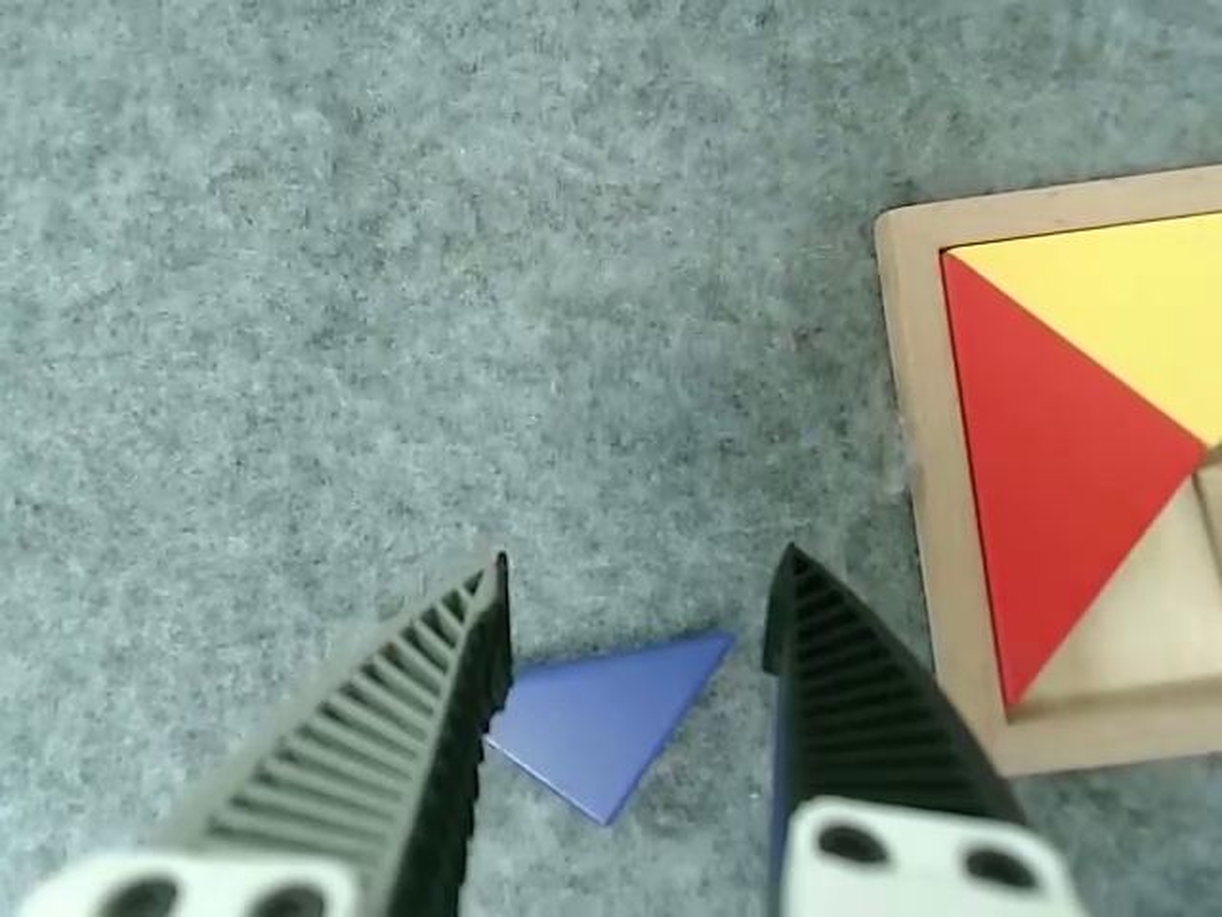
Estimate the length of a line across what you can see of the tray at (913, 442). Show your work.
True size ≈ 12.3 cm
Edges: (1046, 190), (1119, 764)
Size in pixels = √((1119 − 1046)² + (764 − 190)²) = 579 px
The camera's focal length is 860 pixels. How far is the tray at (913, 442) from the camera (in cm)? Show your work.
Distance = focal length × true size ÷ size in pixels = 860 × 12.3 ÷ 579 = 18.3 cm
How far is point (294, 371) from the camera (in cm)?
19.7
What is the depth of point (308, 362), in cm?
19.7
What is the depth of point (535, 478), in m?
0.195
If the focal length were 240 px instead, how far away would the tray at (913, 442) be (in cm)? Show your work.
Distance = focal length × true size ÷ size in pixels = 240 × 12.3 ÷ 579 = 5.1 cm
